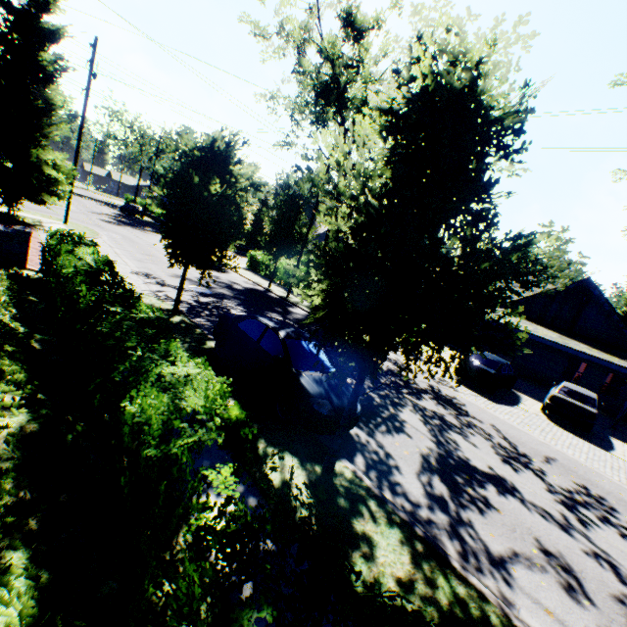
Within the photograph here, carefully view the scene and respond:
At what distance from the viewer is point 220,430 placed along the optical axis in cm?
342

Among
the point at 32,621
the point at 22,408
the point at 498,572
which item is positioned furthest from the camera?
the point at 498,572

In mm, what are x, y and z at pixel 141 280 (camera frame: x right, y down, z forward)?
(-7892, -1507, 14391)

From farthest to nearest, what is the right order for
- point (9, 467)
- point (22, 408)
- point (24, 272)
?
point (24, 272) → point (22, 408) → point (9, 467)

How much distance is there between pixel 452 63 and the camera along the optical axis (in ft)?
11.7

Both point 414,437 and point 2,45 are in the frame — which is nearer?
point 414,437

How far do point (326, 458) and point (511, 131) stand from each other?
6.01m

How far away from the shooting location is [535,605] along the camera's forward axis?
4.63 m

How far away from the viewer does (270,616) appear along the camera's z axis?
6.31 ft

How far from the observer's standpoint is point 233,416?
11.9ft

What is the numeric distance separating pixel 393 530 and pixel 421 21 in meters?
25.1

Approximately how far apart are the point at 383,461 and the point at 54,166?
23.1 meters

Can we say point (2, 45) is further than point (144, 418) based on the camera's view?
Yes

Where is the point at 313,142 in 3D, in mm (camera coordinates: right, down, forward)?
(7, -2520, 4621)

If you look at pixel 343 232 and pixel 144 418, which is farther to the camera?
pixel 343 232

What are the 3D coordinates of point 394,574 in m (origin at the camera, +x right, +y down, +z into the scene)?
(1.09, 3.53, 4.24)

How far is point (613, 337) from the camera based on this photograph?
19.9m

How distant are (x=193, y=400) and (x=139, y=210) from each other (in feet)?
166

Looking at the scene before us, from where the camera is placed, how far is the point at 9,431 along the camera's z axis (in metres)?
3.74

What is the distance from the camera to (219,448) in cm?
363

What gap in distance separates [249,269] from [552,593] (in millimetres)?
28151

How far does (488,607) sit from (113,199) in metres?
89.2

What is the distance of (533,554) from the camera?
5.64 metres
